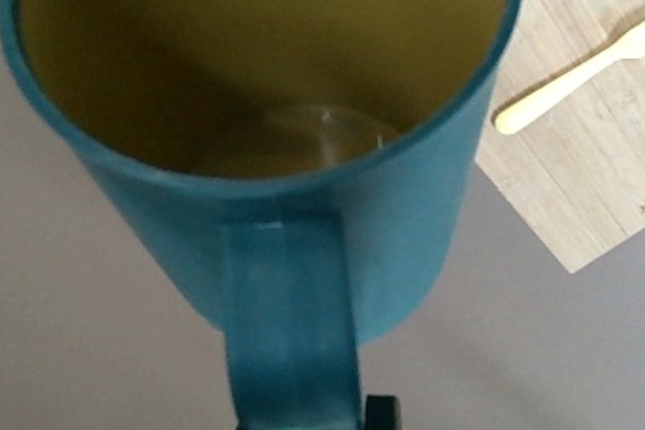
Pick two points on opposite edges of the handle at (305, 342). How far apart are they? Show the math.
Real span ≈ 1.6 cm
Endpoints: (227, 350), (355, 338)
Span in pixels = sqrt((355 - 227)^2 + (350 - 338)^2) = 129 px
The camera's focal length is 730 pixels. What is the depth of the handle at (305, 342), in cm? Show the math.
Depth = focal length * real span / span in pixels = 730 * 1.6 / 129 = 9.1 cm
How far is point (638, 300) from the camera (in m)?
0.755
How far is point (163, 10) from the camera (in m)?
0.138
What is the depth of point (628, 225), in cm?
66.6
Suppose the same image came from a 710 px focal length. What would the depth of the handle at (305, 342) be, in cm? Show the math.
Depth = focal length * real span / span in pixels = 710 * 1.6 / 129 = 8.8 cm
